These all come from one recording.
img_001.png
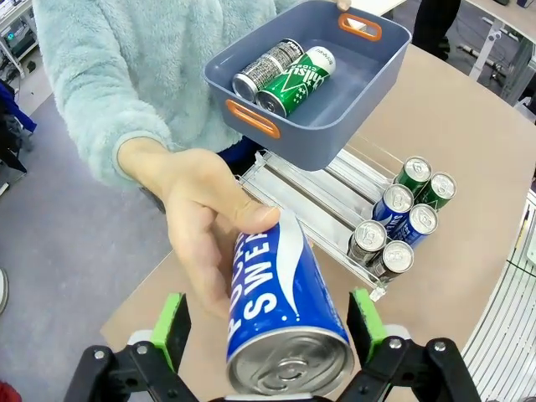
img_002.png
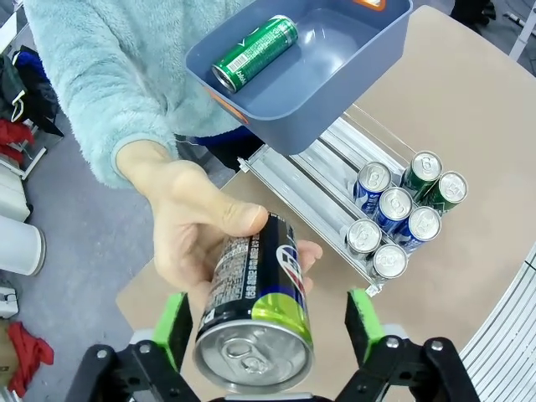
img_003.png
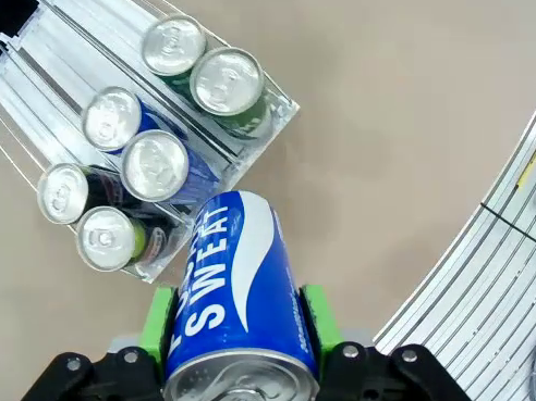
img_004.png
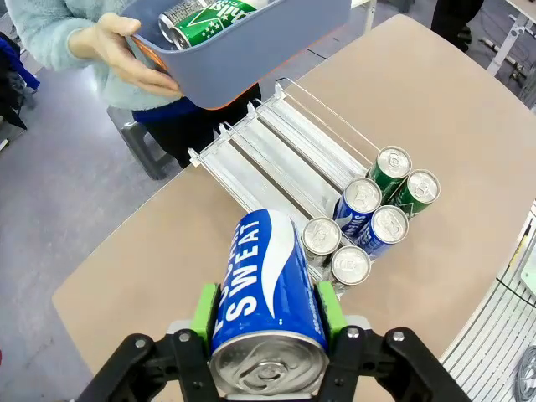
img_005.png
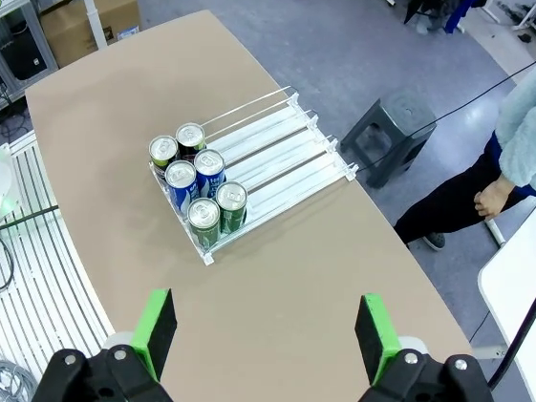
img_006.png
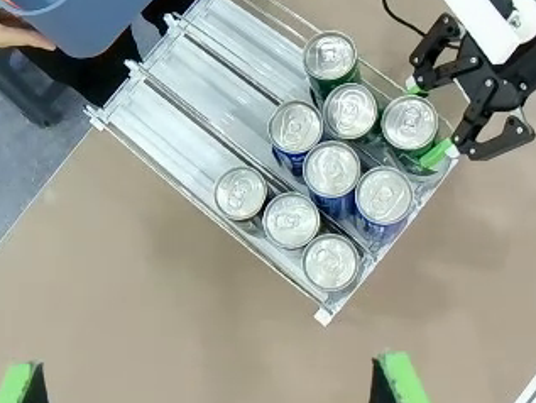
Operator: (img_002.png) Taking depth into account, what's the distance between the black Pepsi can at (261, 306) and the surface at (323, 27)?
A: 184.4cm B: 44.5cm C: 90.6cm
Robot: B
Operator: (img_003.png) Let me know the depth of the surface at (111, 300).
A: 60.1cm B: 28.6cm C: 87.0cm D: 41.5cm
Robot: D
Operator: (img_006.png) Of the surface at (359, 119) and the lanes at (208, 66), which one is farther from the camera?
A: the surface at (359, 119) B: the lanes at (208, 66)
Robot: B
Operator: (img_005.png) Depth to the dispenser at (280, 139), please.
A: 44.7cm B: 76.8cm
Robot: B
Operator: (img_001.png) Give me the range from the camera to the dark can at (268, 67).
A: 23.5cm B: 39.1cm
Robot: B
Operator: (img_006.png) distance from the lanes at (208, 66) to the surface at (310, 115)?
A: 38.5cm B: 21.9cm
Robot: B
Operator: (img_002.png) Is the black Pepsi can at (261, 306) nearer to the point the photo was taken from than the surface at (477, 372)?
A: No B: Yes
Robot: B
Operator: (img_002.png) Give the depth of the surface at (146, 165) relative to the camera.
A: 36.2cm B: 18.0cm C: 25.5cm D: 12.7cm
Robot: C
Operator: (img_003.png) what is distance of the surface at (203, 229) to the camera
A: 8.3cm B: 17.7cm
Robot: B
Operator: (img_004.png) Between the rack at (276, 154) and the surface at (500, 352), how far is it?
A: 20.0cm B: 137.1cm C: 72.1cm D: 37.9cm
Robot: C
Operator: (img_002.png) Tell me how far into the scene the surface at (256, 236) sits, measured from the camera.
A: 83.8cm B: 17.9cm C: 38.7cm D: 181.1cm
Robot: B
